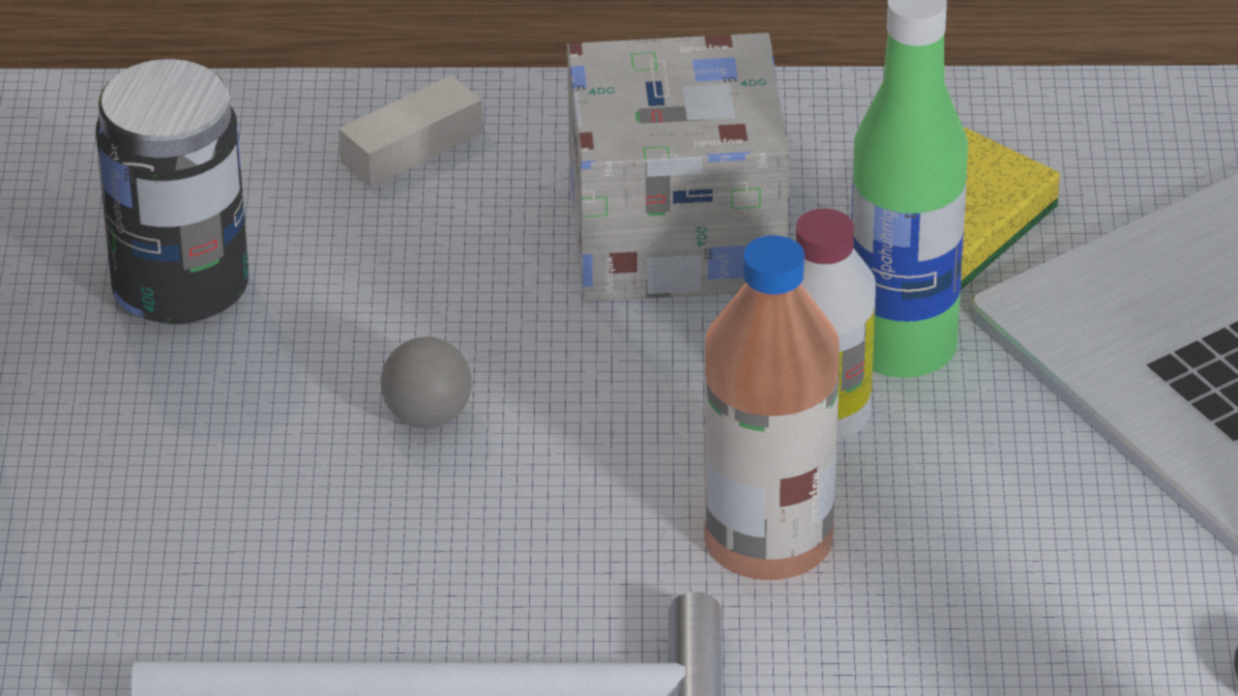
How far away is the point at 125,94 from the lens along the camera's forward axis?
2517 mm

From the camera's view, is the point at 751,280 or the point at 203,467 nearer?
the point at 751,280

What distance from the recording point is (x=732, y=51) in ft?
8.523

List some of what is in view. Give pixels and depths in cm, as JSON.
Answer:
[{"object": "ball", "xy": [426, 382], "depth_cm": 248.0}, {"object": "bottle", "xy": [770, 420], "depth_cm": 235.1}]

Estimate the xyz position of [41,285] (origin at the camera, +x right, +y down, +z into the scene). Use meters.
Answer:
(-0.319, -0.034, 2.604)

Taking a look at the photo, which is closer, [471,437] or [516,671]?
[516,671]

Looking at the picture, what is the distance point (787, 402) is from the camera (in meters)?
2.344

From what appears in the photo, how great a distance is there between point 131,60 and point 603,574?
178.4 centimetres

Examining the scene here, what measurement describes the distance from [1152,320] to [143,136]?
55.3cm

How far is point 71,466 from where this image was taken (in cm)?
249.3

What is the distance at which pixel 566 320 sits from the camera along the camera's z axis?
257.9 centimetres

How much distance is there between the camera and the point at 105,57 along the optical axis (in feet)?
13.537

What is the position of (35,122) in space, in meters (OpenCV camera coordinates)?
(-0.336, -0.130, 2.713)

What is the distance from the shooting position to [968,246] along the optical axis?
2.585 m

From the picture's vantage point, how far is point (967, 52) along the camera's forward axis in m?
4.123

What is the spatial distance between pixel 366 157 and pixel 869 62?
1.509 meters

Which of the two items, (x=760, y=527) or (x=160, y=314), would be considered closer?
(x=760, y=527)

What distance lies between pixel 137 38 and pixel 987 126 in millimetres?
1583
